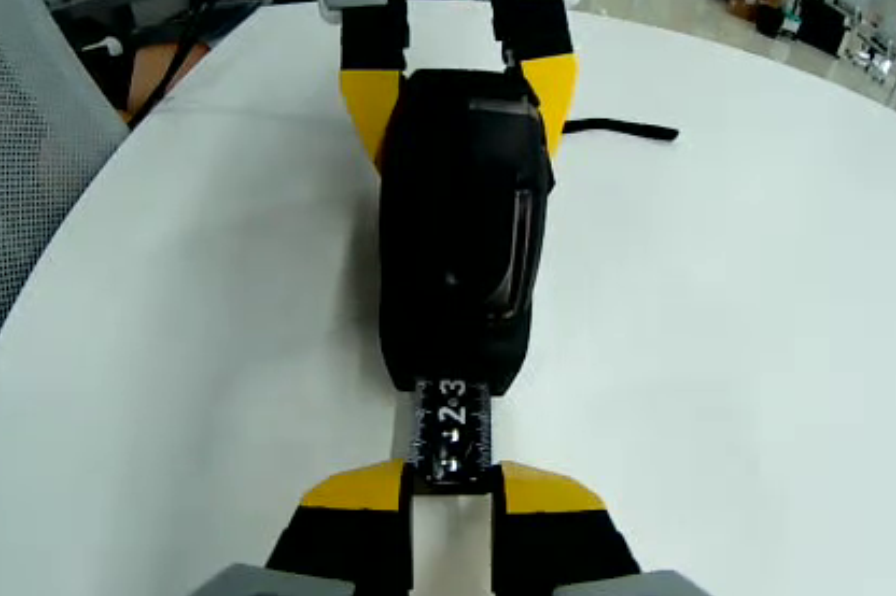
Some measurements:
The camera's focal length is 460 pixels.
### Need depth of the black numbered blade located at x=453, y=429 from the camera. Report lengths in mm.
Approx. 122 mm

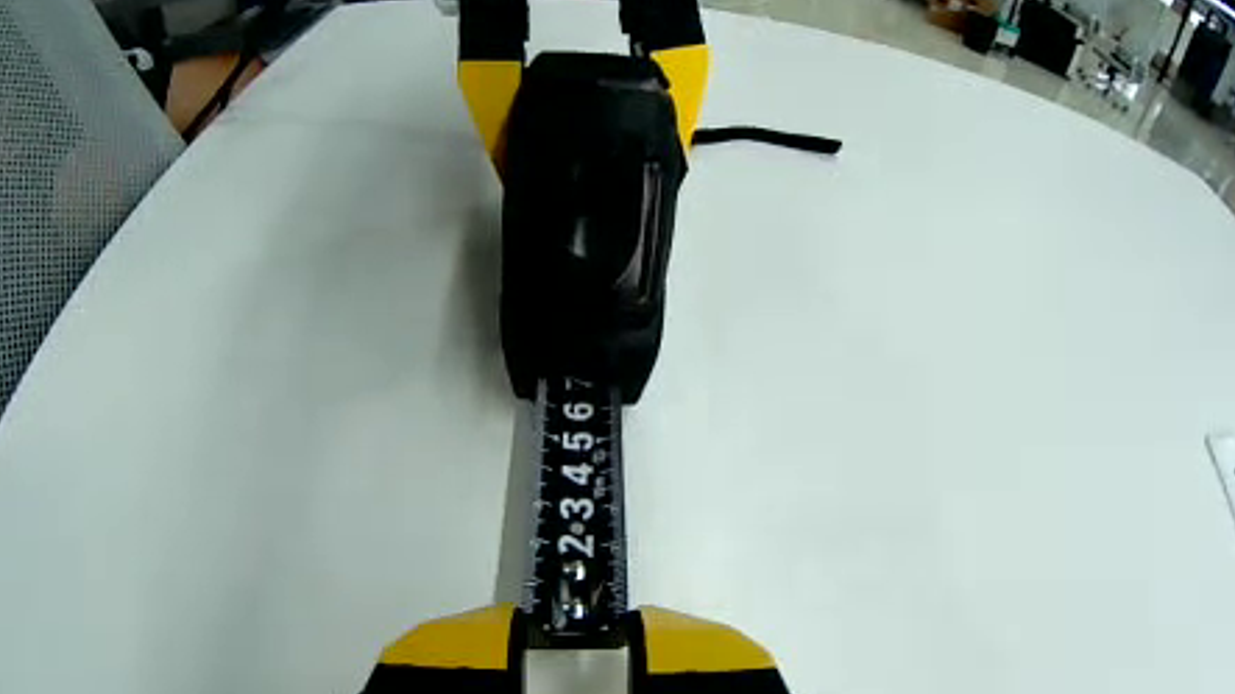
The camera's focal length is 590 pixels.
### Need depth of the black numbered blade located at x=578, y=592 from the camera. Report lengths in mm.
Approx. 120 mm

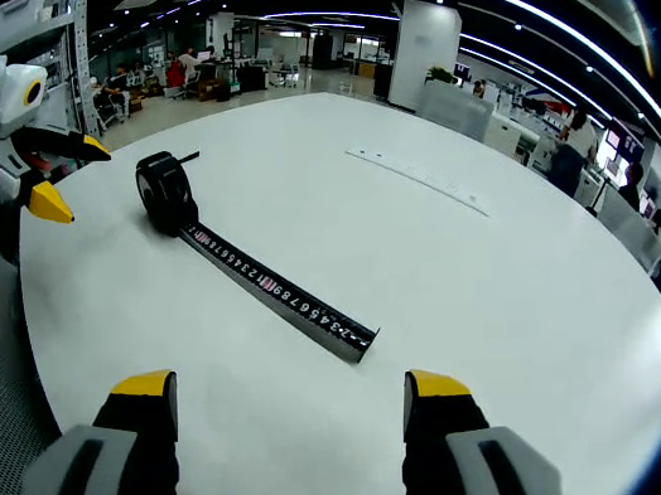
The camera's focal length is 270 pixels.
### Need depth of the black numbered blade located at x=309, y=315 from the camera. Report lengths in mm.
Approx. 208 mm

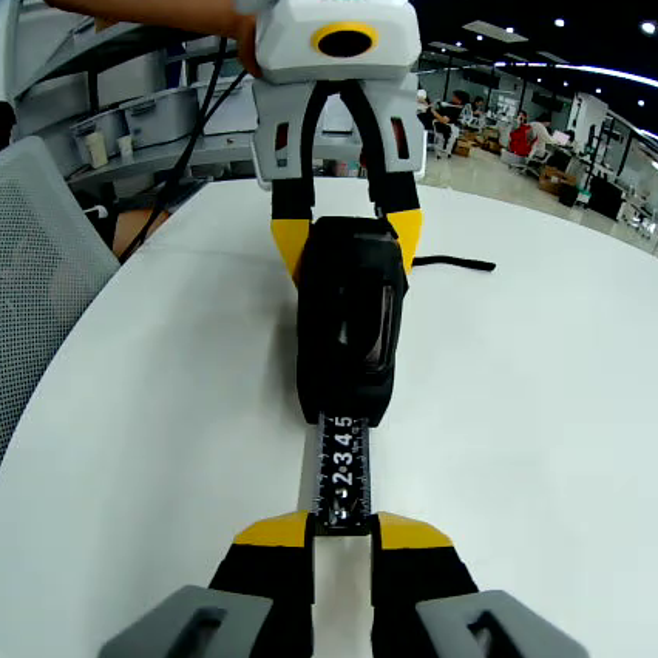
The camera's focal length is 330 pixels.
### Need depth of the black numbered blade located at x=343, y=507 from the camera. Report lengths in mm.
Approx. 119 mm

